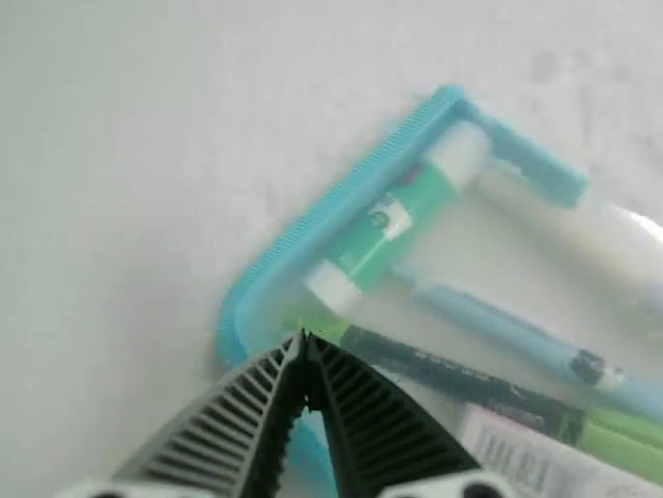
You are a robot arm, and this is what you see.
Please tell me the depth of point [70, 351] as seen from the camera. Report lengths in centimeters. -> About 20.9cm
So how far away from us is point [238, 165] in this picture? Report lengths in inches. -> About 8.7in
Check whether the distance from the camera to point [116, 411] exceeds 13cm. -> Yes
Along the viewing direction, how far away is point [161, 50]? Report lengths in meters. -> About 0.256m
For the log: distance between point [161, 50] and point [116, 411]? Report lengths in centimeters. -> About 18.6cm
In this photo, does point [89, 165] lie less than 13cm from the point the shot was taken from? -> No
